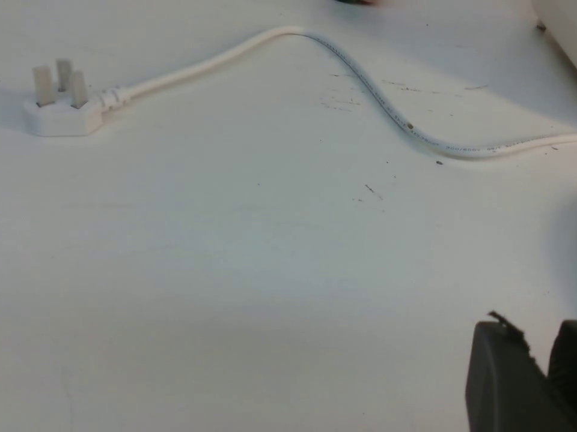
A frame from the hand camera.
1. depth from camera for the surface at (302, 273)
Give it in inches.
Roughly 10.1 in.
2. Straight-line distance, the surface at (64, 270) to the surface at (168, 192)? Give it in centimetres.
Roughly 6.6 cm.
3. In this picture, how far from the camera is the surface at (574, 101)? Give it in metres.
Roughly 0.445 m.
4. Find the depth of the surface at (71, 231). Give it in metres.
Roughly 0.251 m.
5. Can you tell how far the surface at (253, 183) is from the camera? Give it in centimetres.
Roughly 29.7 cm.
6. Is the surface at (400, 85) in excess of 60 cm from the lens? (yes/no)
No.
